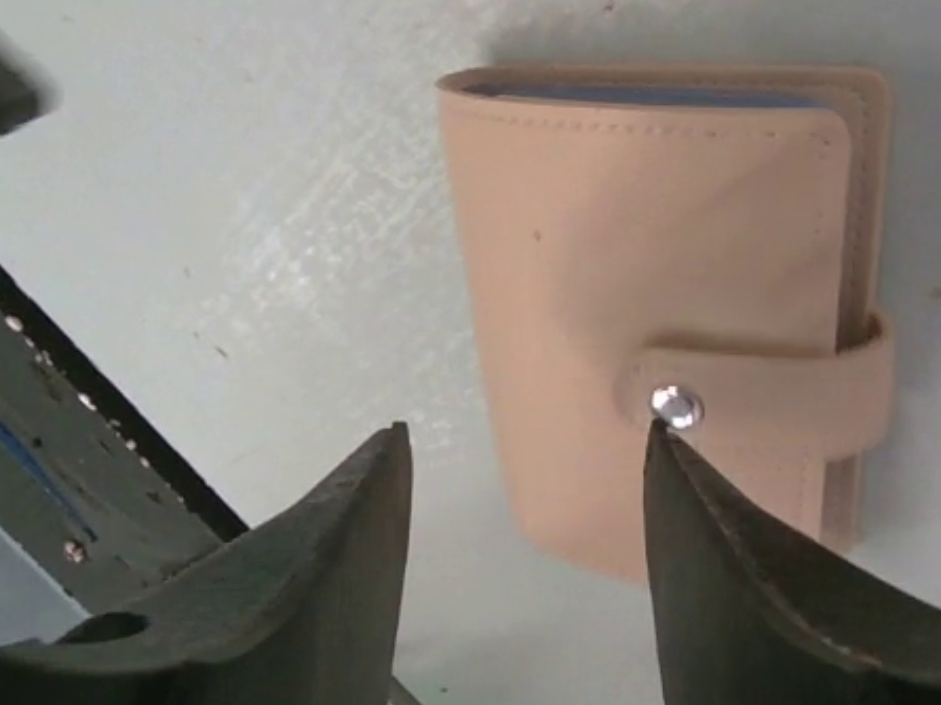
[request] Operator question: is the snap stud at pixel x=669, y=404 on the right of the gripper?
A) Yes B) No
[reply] A
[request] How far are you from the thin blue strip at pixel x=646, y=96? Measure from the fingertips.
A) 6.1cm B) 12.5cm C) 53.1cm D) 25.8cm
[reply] A
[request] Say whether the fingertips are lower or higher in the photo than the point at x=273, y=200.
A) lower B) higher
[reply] A
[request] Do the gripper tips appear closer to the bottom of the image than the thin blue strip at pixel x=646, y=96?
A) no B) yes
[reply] B
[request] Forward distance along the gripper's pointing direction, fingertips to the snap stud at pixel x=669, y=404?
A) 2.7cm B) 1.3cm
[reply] B
